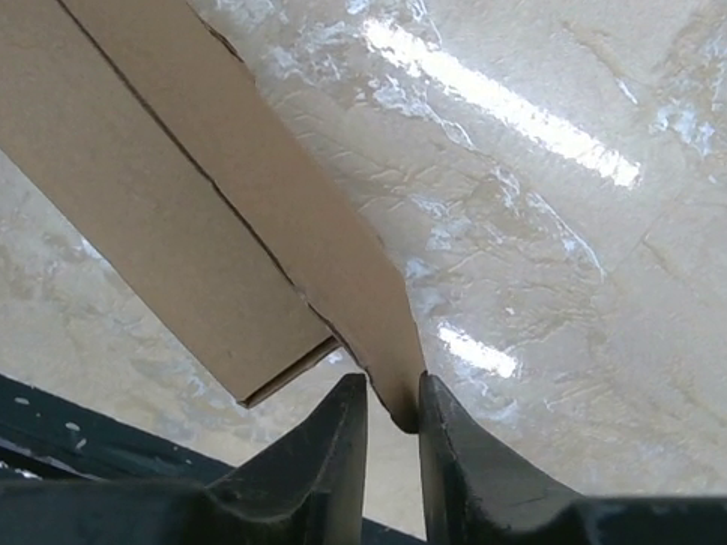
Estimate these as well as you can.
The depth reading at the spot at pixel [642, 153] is 24 cm.
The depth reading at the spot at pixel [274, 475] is 8 cm.
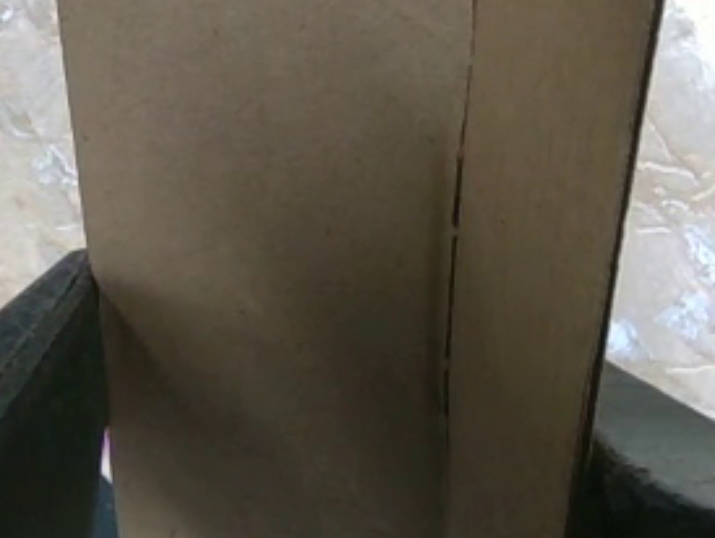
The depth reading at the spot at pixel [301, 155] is 12 cm.
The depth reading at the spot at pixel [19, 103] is 21 cm.
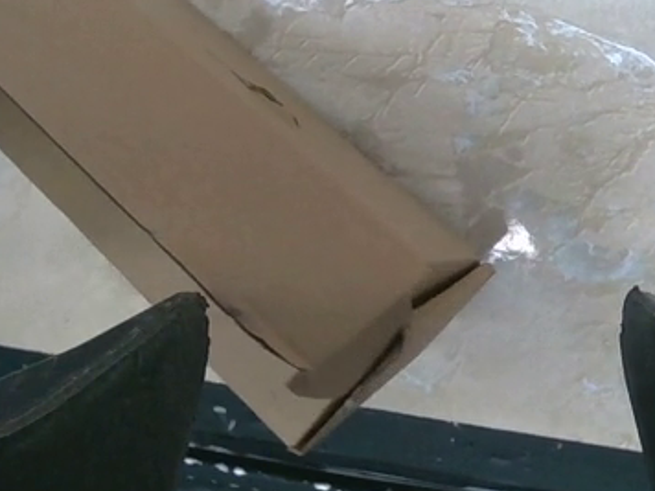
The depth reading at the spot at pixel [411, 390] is 32 cm.
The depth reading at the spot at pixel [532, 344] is 30 cm.
